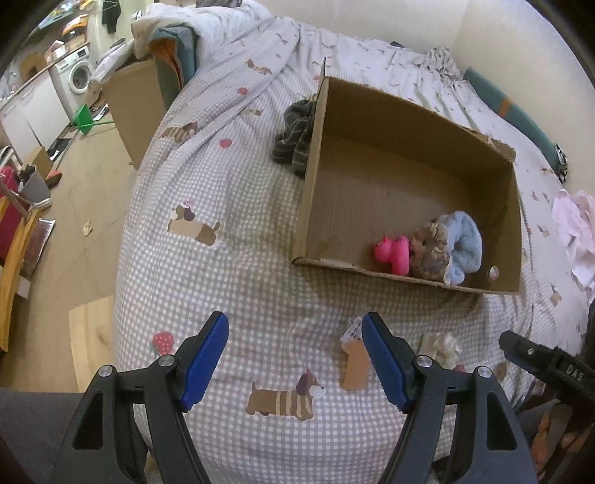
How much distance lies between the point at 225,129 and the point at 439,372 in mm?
416

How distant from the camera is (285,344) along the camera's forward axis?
20.1cm

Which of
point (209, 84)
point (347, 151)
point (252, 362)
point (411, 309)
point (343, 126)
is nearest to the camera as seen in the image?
point (252, 362)

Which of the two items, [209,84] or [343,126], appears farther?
[209,84]

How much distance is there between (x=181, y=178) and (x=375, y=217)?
0.27 metres

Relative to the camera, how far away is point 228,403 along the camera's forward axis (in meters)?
0.17

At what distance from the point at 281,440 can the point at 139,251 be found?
253mm

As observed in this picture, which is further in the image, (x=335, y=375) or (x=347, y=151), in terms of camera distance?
(x=347, y=151)

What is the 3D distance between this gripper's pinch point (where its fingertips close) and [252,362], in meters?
0.10

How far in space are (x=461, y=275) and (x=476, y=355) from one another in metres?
0.11

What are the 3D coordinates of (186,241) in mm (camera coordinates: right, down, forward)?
(-123, -14, 238)

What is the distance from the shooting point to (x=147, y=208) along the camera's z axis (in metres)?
0.26

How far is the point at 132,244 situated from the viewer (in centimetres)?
23.5

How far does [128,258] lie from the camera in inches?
8.99

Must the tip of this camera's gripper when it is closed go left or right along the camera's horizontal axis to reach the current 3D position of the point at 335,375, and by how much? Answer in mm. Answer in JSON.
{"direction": "right", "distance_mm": 39}

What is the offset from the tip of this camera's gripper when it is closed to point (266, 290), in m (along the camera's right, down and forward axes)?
(-0.027, 0.001, 0.085)

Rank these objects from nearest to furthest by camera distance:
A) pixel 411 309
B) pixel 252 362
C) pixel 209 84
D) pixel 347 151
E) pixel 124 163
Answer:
pixel 252 362
pixel 411 309
pixel 347 151
pixel 209 84
pixel 124 163

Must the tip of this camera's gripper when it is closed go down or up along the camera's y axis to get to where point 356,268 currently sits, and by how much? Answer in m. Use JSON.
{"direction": "up", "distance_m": 0.023}

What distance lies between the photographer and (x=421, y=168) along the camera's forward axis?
0.28 m

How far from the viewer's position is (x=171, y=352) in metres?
0.18

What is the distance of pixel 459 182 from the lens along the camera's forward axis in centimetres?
28.9

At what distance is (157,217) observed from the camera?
252mm

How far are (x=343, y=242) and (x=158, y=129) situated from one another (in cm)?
41.7

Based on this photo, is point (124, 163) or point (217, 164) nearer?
point (217, 164)

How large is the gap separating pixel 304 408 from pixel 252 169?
298 mm

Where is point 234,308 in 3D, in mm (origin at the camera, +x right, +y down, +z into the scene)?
(-58, 52, 210)

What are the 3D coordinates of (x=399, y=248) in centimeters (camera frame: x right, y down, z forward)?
(11.6, -0.6, 23.4)
